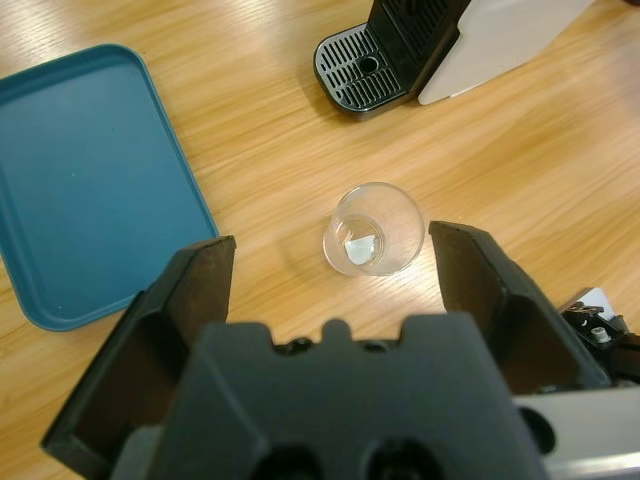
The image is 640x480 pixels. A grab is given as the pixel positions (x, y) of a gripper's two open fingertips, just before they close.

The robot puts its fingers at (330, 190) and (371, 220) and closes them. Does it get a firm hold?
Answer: Yes

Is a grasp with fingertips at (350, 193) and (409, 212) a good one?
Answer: No

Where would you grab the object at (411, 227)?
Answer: [[357, 223], [401, 183]]

